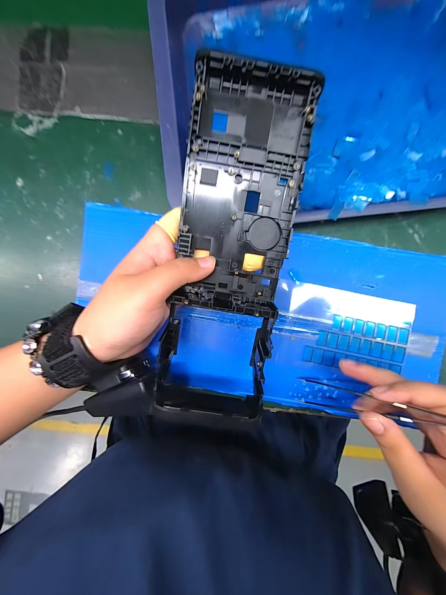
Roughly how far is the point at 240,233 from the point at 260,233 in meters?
0.014

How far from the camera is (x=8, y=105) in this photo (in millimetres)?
215

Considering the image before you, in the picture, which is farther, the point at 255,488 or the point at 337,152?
the point at 337,152

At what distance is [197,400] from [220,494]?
7.0 cm

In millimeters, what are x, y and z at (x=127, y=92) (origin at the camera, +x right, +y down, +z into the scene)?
(-89, -191, 214)

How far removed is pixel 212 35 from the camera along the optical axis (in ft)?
0.679

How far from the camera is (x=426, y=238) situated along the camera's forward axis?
20.4 cm

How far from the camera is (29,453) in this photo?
0.896m

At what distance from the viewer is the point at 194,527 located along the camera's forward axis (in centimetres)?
13.7

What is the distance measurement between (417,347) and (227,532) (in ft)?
0.659

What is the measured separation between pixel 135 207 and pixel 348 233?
0.197 metres

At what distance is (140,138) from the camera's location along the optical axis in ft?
0.698

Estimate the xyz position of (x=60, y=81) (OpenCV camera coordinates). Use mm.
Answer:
(-152, -202, 214)

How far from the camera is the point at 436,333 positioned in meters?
0.195

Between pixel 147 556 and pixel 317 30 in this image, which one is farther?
pixel 317 30

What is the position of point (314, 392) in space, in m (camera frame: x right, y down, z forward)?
(0.082, 0.085, 0.205)

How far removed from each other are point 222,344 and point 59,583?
0.156 metres

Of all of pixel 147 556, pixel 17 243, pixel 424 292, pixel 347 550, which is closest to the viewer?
pixel 147 556

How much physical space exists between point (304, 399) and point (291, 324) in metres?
0.069

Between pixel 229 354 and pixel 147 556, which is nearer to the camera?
pixel 147 556

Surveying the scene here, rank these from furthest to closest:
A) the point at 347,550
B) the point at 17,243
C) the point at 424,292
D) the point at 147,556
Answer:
the point at 17,243, the point at 424,292, the point at 347,550, the point at 147,556

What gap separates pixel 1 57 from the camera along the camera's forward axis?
0.213 m

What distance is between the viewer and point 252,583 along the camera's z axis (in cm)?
12.8
